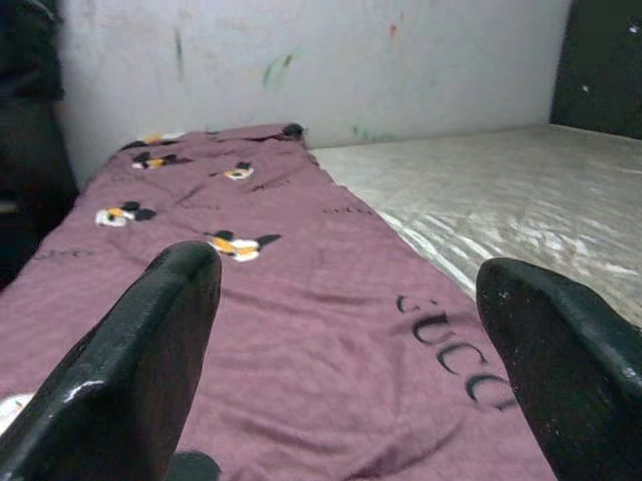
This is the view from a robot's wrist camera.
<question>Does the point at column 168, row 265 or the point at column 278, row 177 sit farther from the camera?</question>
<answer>point at column 278, row 177</answer>
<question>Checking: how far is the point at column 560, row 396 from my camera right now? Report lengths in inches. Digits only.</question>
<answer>2.8</answer>
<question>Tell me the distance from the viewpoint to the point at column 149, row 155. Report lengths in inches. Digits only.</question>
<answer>47.1</answer>
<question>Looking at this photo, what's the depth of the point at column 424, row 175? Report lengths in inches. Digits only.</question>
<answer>43.2</answer>
